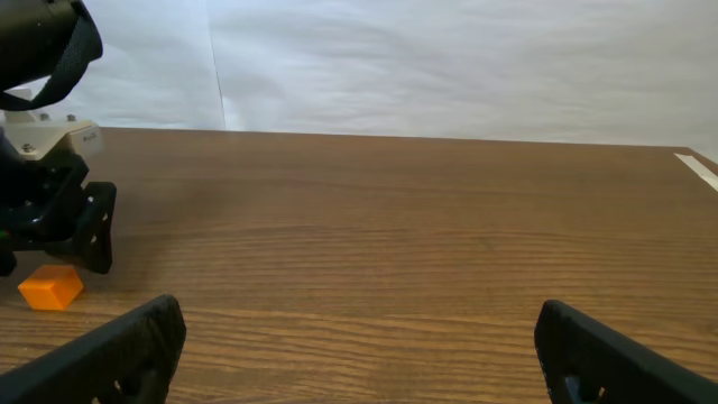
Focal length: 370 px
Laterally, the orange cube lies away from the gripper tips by 25 centimeters to the left.
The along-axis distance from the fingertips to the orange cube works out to 15 centimeters.
